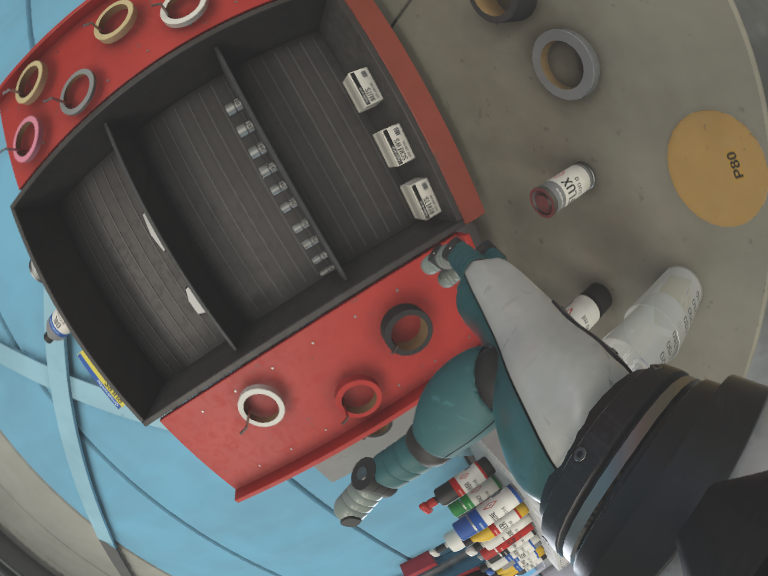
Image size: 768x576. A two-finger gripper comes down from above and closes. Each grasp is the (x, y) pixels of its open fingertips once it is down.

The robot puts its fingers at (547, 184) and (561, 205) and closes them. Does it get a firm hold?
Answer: No

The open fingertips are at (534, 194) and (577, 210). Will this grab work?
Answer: Yes

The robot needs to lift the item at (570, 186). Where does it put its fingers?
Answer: [[541, 175], [567, 214]]

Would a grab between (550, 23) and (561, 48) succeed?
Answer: Yes

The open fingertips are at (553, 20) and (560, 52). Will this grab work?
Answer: Yes

